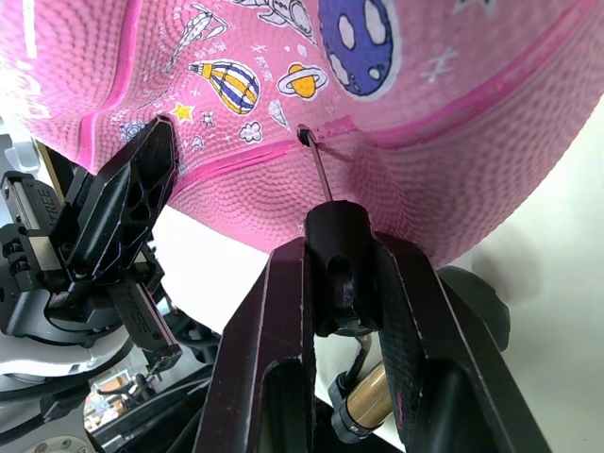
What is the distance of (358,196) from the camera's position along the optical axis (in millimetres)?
121

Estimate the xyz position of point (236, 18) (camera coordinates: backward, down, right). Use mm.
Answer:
(-104, -58, -18)

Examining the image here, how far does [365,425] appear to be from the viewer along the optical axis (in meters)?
0.26

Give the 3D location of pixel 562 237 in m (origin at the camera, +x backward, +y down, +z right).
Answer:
(-0.147, 0.005, 0.105)

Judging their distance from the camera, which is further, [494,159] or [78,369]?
[78,369]

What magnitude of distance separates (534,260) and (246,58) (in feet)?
0.47

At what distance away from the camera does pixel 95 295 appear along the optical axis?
5.75 inches

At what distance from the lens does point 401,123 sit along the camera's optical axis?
63 millimetres

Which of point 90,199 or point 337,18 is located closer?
point 337,18

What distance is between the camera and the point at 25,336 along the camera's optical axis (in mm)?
139

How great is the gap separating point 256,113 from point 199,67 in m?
0.02

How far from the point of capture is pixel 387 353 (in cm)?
7.9

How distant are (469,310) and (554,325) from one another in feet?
0.42

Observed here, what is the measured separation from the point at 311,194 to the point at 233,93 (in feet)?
0.14

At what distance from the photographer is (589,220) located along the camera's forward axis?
0.453ft

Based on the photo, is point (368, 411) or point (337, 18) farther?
point (368, 411)

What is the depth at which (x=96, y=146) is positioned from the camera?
124 mm

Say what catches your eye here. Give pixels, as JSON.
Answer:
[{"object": "thin needle", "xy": [320, 170]}]
